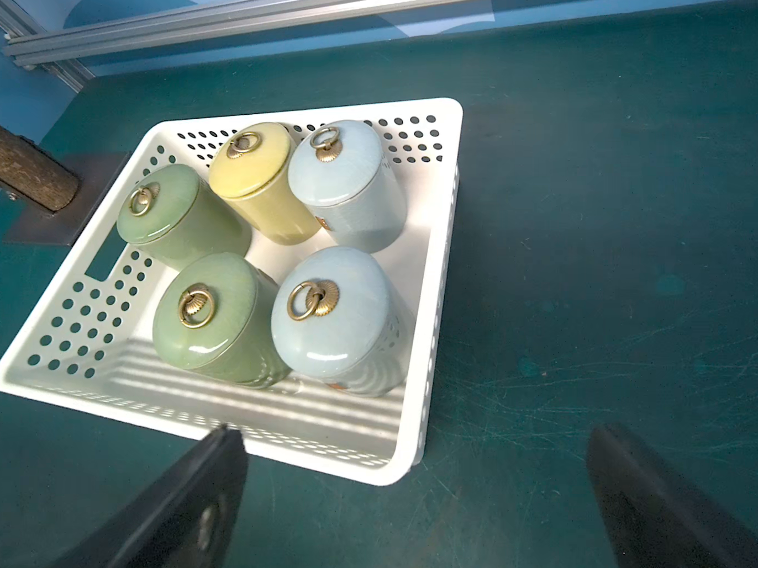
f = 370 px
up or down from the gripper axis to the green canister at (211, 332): down
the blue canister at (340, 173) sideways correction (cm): 5.5 left
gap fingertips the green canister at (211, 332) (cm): 20.7
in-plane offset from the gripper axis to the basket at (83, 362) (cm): 29.4 left, 14.9 down
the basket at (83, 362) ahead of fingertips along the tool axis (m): 0.188
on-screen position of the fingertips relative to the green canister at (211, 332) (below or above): below
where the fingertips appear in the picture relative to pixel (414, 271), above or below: below
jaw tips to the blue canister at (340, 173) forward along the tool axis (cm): 21.6
